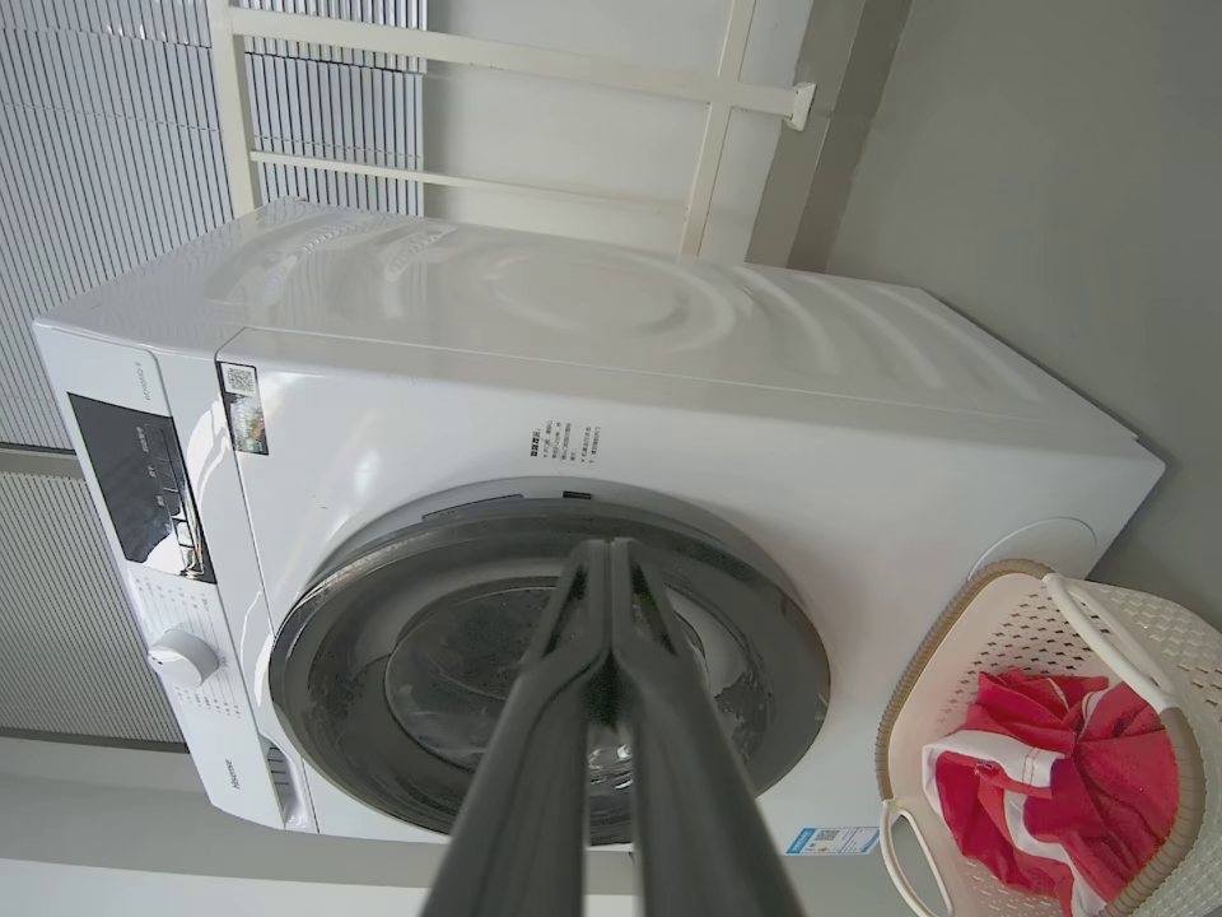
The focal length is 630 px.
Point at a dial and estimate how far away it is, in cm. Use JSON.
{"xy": [183, 656], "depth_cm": 56.1}
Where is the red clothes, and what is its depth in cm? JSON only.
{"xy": [1049, 778], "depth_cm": 44.3}
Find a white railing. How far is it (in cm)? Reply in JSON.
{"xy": [718, 116], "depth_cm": 117.0}
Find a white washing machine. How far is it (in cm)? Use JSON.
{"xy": [667, 383], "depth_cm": 46.8}
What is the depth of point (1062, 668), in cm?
54.2
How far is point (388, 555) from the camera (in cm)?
44.8
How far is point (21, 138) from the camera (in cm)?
121.6
